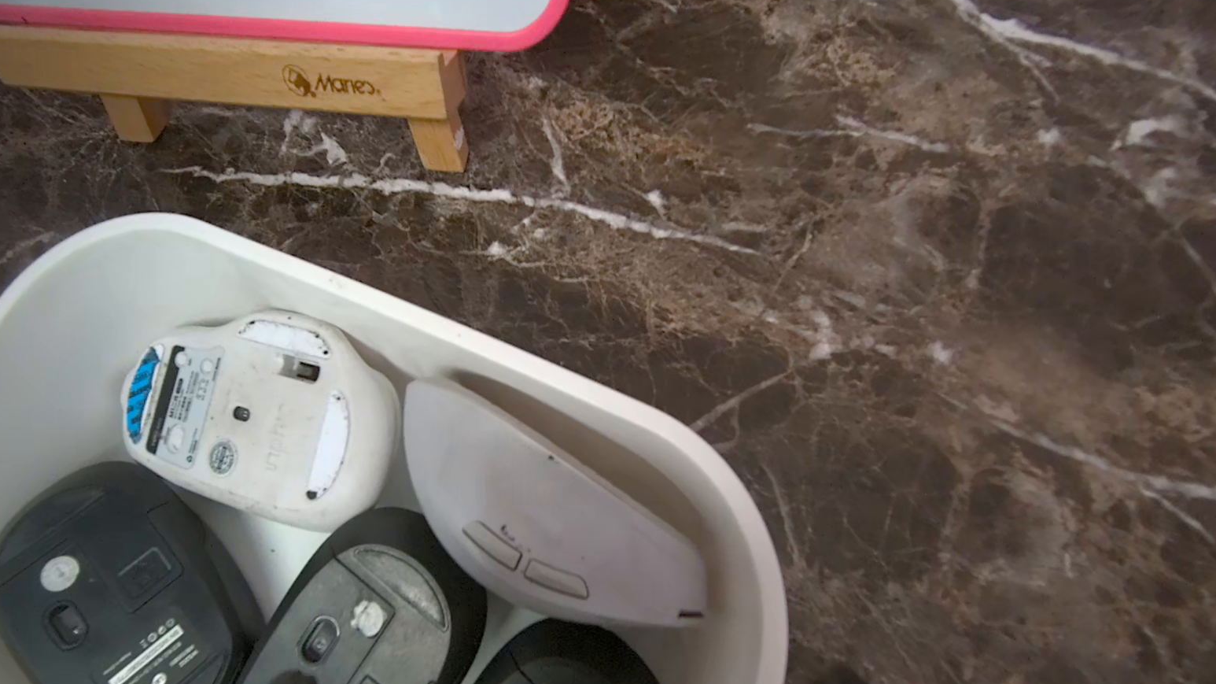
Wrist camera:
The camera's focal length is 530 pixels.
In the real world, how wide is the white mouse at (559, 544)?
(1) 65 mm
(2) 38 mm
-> 2
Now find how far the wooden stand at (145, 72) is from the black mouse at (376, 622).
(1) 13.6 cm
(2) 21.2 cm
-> 2
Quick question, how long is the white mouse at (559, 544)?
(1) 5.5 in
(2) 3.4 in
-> 2
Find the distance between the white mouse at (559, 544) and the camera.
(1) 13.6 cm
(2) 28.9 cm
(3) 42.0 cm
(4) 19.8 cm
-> 1
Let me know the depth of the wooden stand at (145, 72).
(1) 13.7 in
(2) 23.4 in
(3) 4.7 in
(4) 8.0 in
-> 4
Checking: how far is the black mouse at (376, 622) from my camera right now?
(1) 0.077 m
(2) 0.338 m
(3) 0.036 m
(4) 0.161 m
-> 4
